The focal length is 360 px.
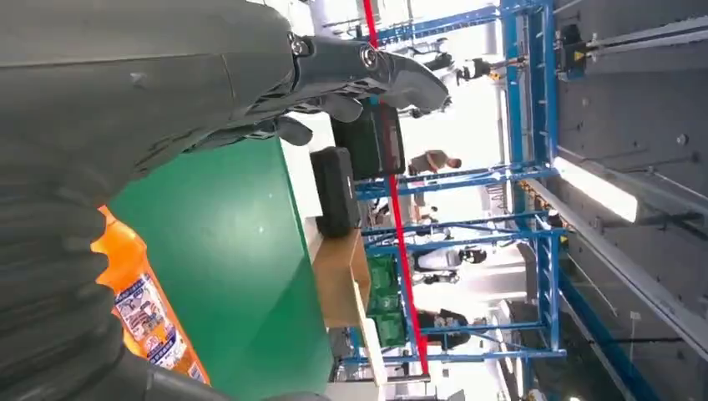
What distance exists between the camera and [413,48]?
2.341 m

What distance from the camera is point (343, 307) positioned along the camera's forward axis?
0.961 metres

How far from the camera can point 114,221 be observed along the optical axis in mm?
322

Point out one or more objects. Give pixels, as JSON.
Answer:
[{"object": "orange bottle", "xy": [146, 309]}]
